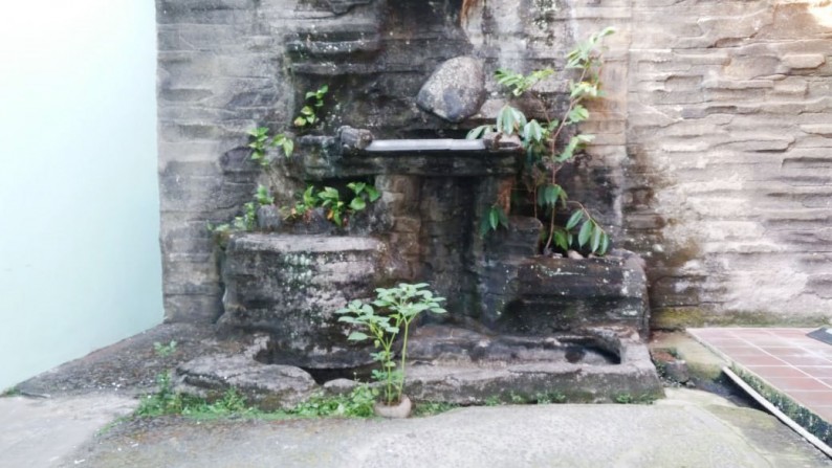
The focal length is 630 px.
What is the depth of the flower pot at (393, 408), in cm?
275.4
